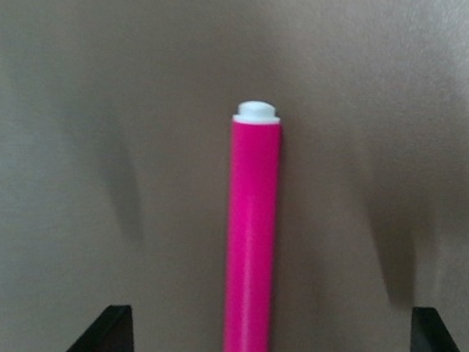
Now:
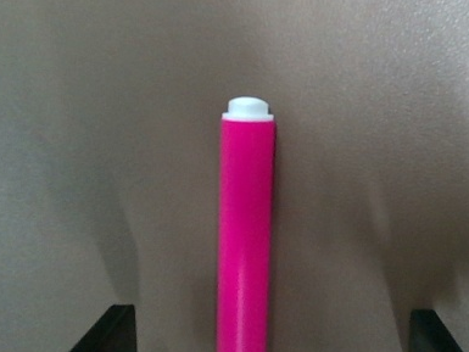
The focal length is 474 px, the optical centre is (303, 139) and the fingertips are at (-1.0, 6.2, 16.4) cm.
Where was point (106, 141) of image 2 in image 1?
[128, 135]
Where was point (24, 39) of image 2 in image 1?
[56, 41]
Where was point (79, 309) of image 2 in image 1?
[100, 287]
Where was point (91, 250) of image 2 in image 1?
[112, 234]
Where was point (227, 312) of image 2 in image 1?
[234, 295]
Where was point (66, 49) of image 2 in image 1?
[93, 51]
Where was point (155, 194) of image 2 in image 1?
[171, 183]
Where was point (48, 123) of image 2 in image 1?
[75, 118]
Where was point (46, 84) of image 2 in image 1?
[75, 83]
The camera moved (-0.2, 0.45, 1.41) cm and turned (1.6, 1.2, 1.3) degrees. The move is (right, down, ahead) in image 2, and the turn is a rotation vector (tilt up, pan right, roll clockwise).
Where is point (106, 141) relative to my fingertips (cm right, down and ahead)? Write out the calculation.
In image 1: (128, 135)
Lens distortion: small, but the shift is too small to rely on once the turn is undone
Estimated depth: about 14.9 cm
Right of the camera = (x - centre x) * depth / focal length = (106 - 303) * 14.9 / 474 = -6.2 cm
Down from the camera = (y - centre y) * depth / focal length = (141 - 139) * 14.9 / 474 = 0.1 cm
Offset = (right, down, depth) - fingertips = (-6.2, 0.1, 14.9) - (-1.0, 6.2, 16.4) = (-5.2, -6.1, -1.5) cm
Is that point where the fingertips would close? no
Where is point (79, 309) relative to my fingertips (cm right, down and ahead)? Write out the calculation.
In image 1: (100, 287)
Lens distortion: small, but the shift is too small to rely on once the turn is undone
Estimated depth: about 15.6 cm
Right of the camera = (x - centre x) * depth / focal length = (79 - 303) * 15.6 / 474 = -7.4 cm
Down from the camera = (y - centre y) * depth / focal length = (309 - 139) * 15.6 / 474 = 5.6 cm
Offset = (right, down, depth) - fingertips = (-7.4, 5.6, 15.6) - (-1.0, 6.2, 16.4) = (-6.4, -0.6, -0.8) cm
Is that point where the fingertips would close? no
